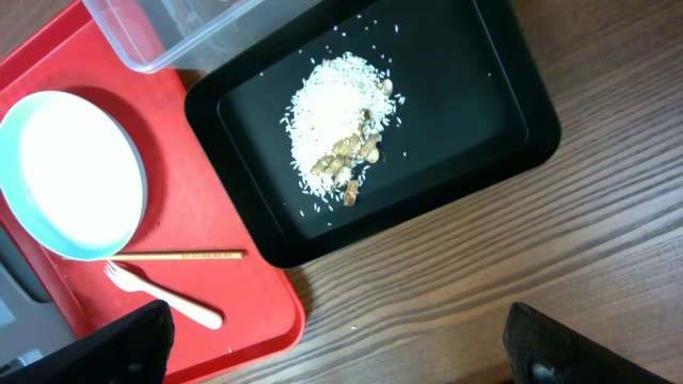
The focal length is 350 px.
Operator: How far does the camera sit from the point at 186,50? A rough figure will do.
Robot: Around 0.24 metres.
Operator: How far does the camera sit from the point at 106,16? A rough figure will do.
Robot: Around 0.23 metres.
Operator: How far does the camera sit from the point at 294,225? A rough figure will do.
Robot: Around 0.35 metres.
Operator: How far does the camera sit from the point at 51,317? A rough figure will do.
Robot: Around 0.42 metres.
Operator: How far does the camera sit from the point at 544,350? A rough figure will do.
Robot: Around 0.08 metres.
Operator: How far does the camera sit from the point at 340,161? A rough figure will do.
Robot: Around 0.32 metres.
